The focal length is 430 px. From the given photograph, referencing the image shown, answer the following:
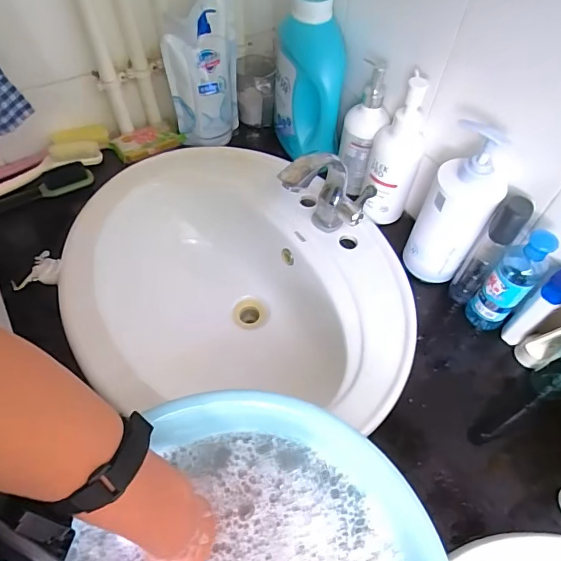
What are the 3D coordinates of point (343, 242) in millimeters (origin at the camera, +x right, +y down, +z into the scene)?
(96, -58, 660)

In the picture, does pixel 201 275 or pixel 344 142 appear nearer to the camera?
pixel 344 142

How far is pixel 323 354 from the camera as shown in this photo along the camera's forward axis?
2.138 ft

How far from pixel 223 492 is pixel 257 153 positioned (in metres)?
0.546

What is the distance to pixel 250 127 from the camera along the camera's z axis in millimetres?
815

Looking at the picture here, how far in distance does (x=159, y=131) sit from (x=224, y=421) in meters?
0.558

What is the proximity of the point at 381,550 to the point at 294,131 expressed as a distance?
1.960ft

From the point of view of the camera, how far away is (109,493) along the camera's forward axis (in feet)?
0.921

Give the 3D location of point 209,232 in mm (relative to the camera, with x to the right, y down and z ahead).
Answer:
(-119, -81, 724)

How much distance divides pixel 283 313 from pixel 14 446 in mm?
500

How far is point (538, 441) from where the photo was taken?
675 mm

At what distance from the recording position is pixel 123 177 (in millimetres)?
716

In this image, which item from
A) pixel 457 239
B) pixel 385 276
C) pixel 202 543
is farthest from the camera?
pixel 385 276

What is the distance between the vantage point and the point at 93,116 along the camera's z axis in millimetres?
763

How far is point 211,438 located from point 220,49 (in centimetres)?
56.6

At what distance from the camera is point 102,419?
27.3cm

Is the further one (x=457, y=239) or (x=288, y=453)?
(x=457, y=239)

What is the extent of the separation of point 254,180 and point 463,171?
1.122 ft

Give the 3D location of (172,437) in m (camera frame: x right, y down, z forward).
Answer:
(-0.100, 0.146, 0.402)

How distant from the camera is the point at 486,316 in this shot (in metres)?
0.562

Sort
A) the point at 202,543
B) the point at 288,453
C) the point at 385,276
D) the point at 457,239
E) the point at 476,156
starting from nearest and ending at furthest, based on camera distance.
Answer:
the point at 202,543 < the point at 288,453 < the point at 476,156 < the point at 457,239 < the point at 385,276

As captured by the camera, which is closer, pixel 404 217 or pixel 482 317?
pixel 482 317

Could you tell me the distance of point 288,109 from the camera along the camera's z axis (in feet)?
2.350
